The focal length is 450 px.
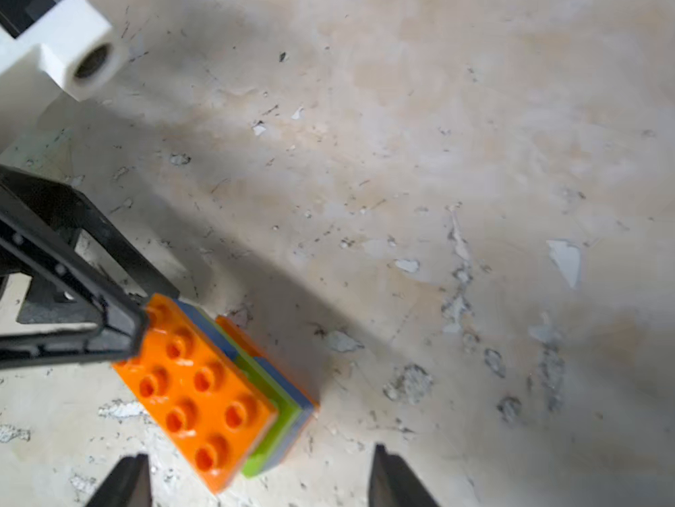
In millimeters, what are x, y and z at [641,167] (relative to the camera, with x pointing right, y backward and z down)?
(121, -214, -34)

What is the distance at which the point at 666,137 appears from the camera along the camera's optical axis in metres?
0.216

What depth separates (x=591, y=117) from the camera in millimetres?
223

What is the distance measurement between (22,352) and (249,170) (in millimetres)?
153

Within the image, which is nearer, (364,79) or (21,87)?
(21,87)

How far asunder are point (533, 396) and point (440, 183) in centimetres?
9.1

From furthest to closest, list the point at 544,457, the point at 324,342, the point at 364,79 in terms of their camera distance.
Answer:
the point at 364,79, the point at 324,342, the point at 544,457

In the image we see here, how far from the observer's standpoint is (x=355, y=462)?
0.674 ft

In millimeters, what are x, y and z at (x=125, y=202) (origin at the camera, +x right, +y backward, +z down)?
(-131, -259, -30)

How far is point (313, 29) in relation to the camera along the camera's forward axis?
0.859 feet

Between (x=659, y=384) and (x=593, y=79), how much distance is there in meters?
0.121

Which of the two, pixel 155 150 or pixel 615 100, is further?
pixel 155 150

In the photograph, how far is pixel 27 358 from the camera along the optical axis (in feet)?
0.392

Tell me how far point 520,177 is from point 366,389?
0.111m

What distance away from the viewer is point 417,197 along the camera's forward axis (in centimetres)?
22.8

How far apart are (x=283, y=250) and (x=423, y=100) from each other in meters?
0.099

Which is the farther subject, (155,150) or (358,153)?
(155,150)

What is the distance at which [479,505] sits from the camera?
196mm

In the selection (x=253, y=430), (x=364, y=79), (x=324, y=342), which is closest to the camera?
(x=253, y=430)

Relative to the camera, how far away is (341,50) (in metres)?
0.255

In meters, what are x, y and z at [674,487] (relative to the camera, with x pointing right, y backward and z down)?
(0.112, -0.189, 0.074)

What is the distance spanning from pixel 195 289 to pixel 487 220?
14.6 cm

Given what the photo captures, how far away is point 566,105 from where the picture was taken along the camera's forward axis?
22.6 centimetres
